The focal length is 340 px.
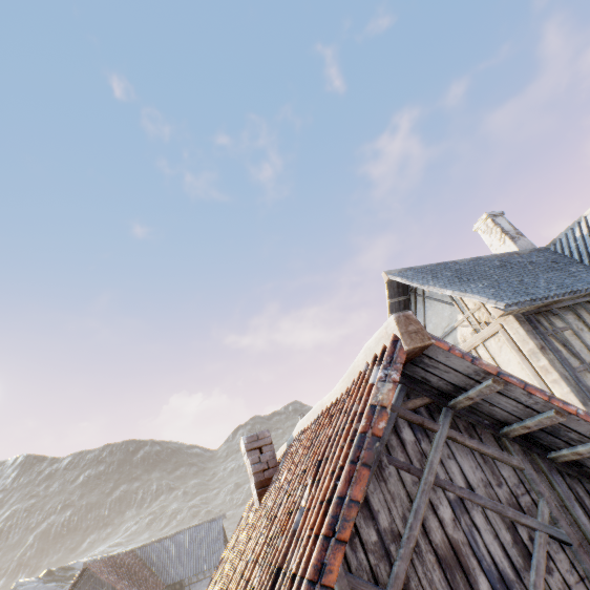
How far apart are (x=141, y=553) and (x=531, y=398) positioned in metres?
33.4

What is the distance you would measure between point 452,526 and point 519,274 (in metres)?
9.45

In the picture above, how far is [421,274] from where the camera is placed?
33.8 ft

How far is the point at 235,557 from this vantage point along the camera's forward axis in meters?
5.02

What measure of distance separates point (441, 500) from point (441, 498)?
2 cm

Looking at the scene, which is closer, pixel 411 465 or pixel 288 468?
pixel 411 465

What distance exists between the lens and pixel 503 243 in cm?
1385

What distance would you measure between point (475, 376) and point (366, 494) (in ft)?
4.29

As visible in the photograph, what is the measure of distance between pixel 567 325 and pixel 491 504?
274 inches

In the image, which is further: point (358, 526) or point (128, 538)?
point (128, 538)

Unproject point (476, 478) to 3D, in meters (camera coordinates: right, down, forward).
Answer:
(1.54, 1.58, 2.88)

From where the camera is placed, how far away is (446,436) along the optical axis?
300cm

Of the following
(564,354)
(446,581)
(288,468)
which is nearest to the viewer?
(446,581)

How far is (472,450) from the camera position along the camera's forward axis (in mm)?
3018

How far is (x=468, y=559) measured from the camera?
249 cm

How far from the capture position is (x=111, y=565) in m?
20.9

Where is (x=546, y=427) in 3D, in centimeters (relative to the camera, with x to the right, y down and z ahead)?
(212, 114, 291)

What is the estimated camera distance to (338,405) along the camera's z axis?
139 inches

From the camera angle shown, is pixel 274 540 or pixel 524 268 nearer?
pixel 274 540

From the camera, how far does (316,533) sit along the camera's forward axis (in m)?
2.01

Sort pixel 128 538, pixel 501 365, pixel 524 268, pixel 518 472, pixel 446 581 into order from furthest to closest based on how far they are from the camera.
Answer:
pixel 128 538 → pixel 524 268 → pixel 501 365 → pixel 518 472 → pixel 446 581

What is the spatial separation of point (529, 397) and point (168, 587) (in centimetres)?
3165

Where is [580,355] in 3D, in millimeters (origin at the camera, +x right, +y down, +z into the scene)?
(6071, 1331, 7443)
